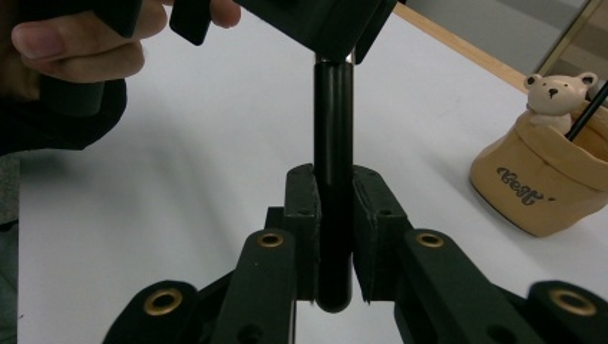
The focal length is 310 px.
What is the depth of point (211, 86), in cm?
31.4
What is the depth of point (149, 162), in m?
0.238
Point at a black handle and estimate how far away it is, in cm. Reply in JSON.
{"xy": [333, 165], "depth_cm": 8.0}
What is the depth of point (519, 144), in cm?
21.4
